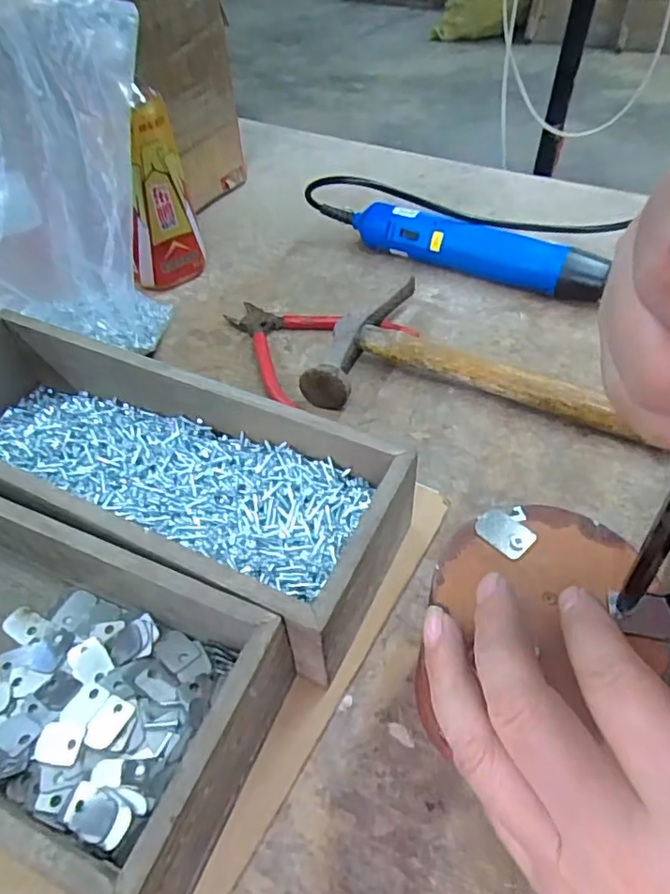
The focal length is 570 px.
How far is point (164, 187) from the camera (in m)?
0.446
